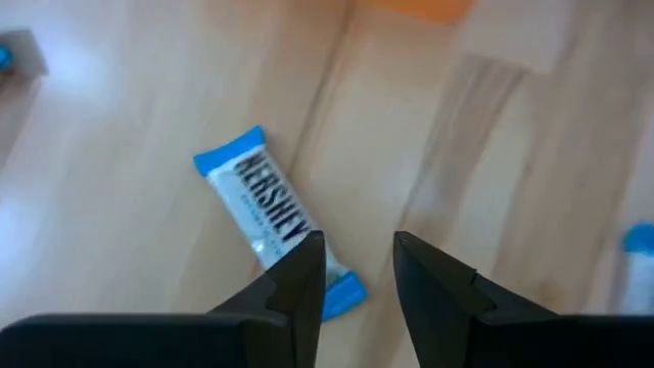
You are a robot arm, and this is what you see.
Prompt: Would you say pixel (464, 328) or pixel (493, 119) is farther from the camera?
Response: pixel (493, 119)

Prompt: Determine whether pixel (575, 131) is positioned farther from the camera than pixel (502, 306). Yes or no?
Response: yes

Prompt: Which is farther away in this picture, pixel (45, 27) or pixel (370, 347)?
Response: pixel (45, 27)

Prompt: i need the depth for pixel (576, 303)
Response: approx. 13.9 centimetres

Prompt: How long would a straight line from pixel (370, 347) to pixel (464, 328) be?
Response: approx. 9.4 centimetres

